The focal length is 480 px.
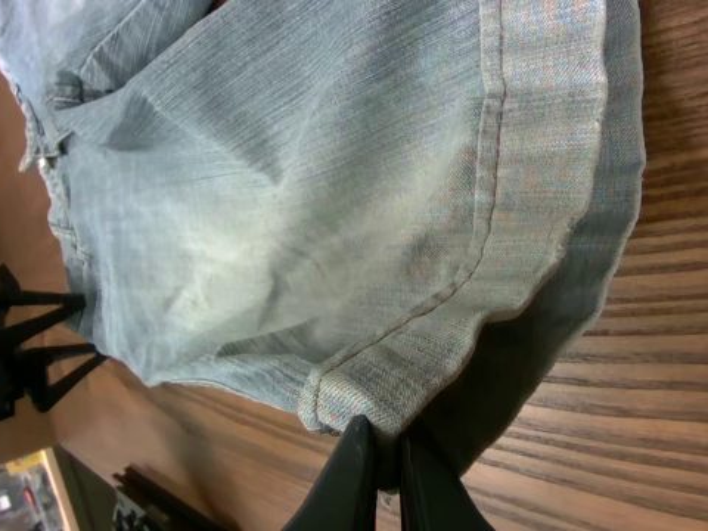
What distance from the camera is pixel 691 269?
115mm

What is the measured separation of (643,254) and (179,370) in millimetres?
298

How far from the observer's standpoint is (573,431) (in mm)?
150

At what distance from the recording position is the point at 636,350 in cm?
13.0

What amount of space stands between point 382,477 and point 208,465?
1.163 ft

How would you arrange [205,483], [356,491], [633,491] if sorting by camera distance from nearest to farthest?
[356,491] → [633,491] → [205,483]

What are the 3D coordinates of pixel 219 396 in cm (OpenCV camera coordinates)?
(-9.3, 9.1, 34.4)

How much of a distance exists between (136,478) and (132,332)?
0.795 feet

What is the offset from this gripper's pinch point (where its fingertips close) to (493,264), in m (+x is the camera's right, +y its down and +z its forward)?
(0.033, -0.035, 0.045)

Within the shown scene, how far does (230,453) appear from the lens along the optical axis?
35.6cm

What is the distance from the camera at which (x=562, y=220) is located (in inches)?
5.04

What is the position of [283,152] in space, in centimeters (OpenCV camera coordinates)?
(-2.9, -4.9, 20.9)

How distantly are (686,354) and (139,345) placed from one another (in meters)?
0.37

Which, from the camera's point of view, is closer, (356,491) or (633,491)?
(356,491)

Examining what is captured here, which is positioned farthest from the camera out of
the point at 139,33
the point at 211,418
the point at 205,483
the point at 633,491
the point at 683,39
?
the point at 205,483

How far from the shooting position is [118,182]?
0.35 metres

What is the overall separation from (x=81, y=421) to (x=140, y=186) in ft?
1.68

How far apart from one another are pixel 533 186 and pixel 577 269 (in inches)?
1.04

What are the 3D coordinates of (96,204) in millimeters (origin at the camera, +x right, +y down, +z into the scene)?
(-197, -47, 386)

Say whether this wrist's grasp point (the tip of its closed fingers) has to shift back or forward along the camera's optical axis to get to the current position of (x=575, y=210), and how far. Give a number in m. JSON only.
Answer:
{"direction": "forward", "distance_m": 0.031}

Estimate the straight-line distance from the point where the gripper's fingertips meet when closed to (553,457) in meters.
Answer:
0.09

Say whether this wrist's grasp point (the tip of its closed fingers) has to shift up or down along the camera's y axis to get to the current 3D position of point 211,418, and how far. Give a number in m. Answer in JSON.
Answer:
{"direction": "down", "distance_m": 0.079}

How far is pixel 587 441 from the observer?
0.483 feet

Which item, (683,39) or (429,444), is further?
(683,39)

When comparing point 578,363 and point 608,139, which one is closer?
point 608,139

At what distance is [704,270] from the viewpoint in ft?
0.37

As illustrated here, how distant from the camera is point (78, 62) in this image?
0.31 meters
